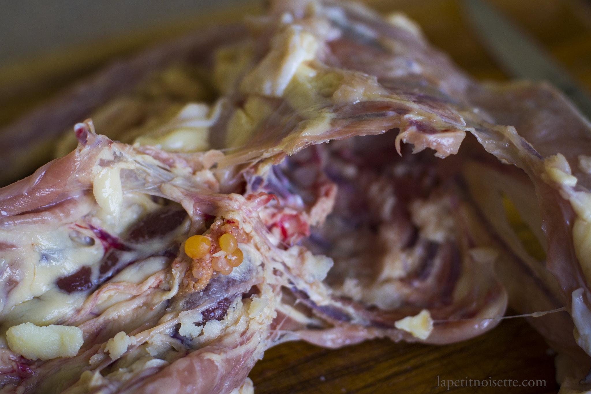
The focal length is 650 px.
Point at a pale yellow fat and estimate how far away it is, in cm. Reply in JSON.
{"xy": [44, 341], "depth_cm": 19.3}
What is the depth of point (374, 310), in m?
0.239
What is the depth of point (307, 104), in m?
0.219
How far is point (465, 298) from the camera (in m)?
0.238
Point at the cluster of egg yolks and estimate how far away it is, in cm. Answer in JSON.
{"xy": [225, 244], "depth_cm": 19.7}
